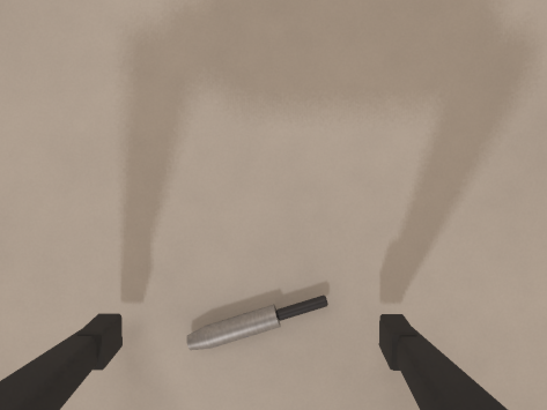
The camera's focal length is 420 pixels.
the spot at (274, 172) camera depth:
0.151 m
the spot at (273, 273) camera depth:
0.152 m
the plug near (249, 323) camera depth:
0.145 m
the spot at (60, 1) camera depth:
0.150 m
the spot at (367, 66) camera depth:
0.148 m
the spot at (220, 62) camera depth:
0.149 m
the plug near (249, 323) → the spot at (236, 147) length:
0.061 m
the spot at (541, 88) distance to camera:
0.147 m
